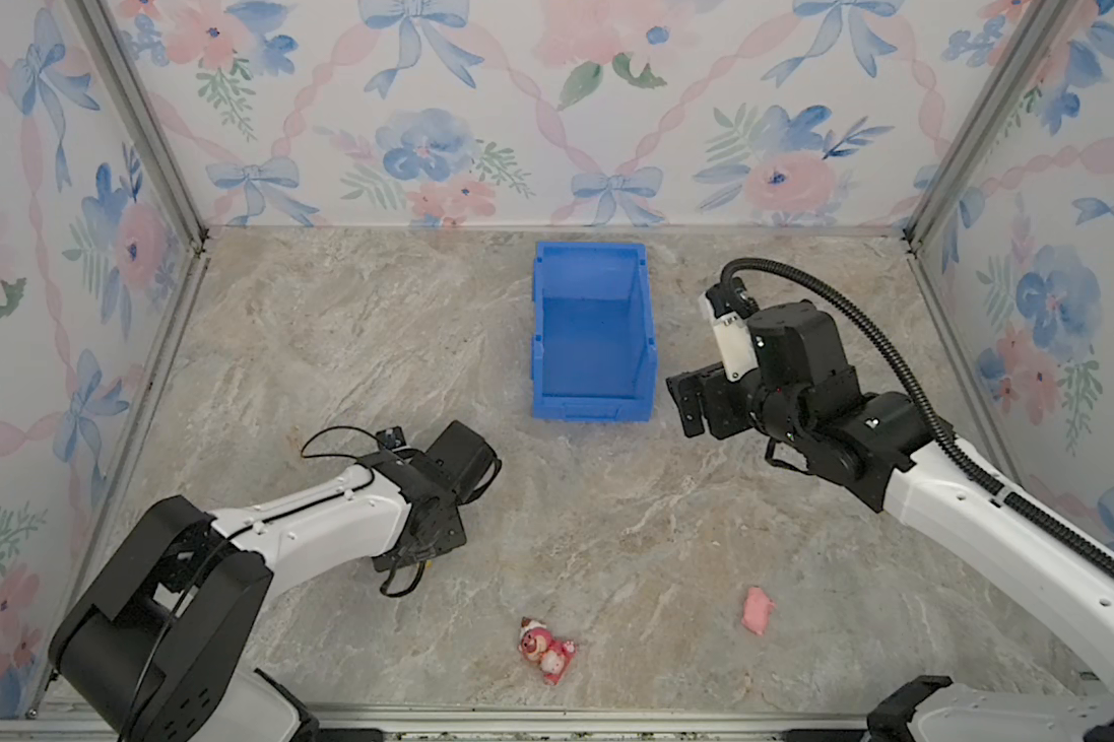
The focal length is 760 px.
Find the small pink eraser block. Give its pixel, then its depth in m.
(758, 608), 0.837 m
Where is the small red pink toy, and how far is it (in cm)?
(553, 655), 79.5 cm
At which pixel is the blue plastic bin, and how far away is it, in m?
(580, 288), 1.109 m
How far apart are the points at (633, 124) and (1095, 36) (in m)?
0.557
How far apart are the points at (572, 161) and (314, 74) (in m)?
0.397
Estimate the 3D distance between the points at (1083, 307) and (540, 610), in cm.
73.9
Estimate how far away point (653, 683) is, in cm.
81.0
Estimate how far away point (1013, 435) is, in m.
1.050
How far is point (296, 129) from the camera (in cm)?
111.8
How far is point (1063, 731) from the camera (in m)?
0.508
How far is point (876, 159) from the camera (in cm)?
115.0
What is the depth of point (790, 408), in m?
0.637
